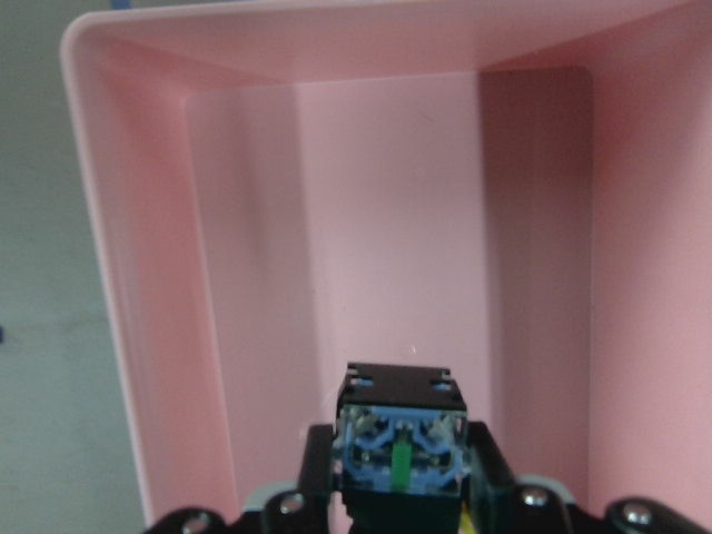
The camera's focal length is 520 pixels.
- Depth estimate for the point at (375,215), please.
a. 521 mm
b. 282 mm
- b
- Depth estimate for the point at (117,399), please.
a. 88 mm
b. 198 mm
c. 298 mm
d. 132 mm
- c
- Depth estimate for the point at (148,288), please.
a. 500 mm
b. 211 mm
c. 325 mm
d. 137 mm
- b
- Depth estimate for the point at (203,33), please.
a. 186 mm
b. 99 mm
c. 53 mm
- a
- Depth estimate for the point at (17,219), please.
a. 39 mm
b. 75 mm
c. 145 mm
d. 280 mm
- d
